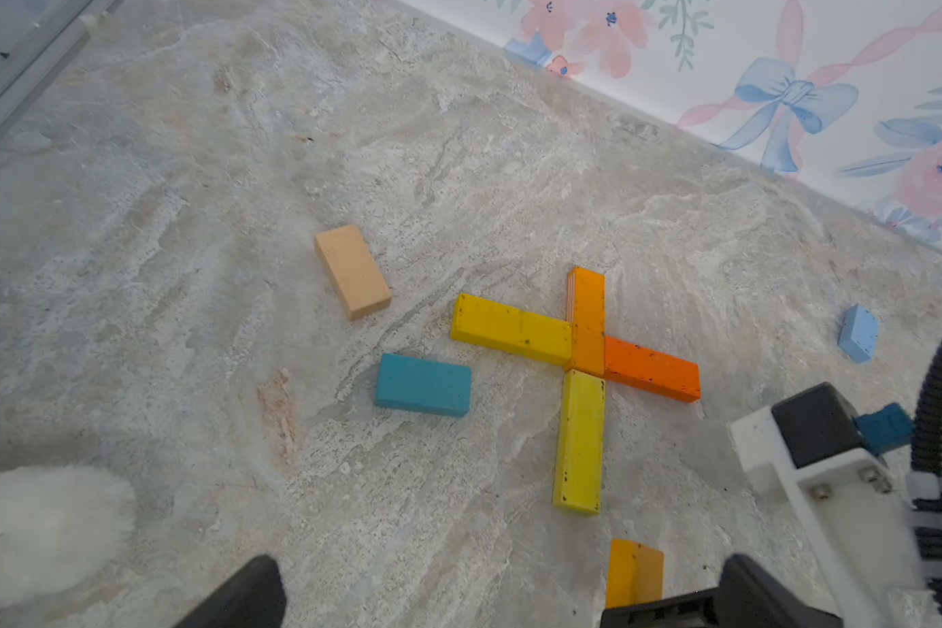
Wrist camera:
If the orange block @ (637,367) and the teal block @ (428,386) swapped places, would the orange block @ (637,367) end up farther right in the picture? -> no
If the wrist camera were rolled a half turn about its viewing axis before the shot, which side of the orange block @ (637,367) would the teal block @ (428,386) appear on, right or left? -> right
